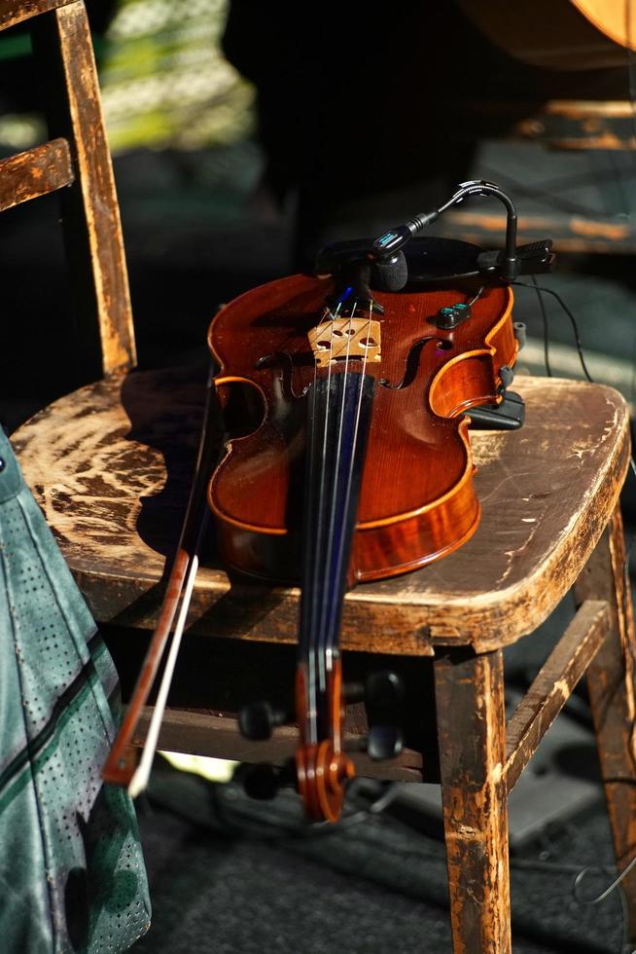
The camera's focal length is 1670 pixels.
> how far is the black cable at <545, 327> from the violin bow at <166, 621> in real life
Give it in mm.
496 mm
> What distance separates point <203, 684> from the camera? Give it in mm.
960 mm
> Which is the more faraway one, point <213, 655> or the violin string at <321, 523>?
point <213, 655>
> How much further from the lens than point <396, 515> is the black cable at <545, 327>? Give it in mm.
403 mm
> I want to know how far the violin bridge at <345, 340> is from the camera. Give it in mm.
961 mm
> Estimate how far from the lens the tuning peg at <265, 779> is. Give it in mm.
774 mm
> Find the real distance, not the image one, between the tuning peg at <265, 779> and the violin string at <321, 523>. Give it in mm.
127 mm
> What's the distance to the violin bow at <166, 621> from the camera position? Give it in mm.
838 mm
